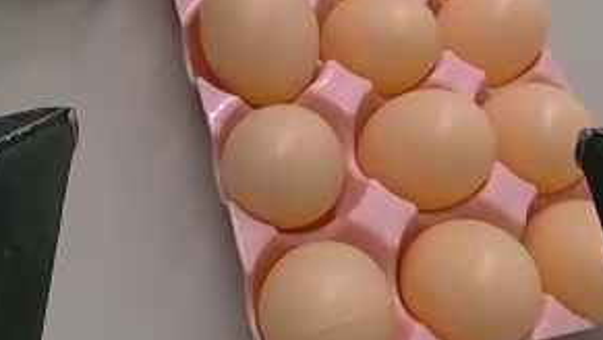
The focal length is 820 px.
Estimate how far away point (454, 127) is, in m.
0.26
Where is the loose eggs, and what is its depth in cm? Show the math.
Location: (380, 36)
Opposite edges: (336, 5), (431, 68)
Apparent span = sqrt((431 - 336)^2 + (68 - 5)^2) = 114 px
True span: about 4.0 cm
Depth = focal length * true span / apparent span = 820 * 4.0 / 114 = 28.8 cm
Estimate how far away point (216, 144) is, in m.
0.26
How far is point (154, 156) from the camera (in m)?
0.28
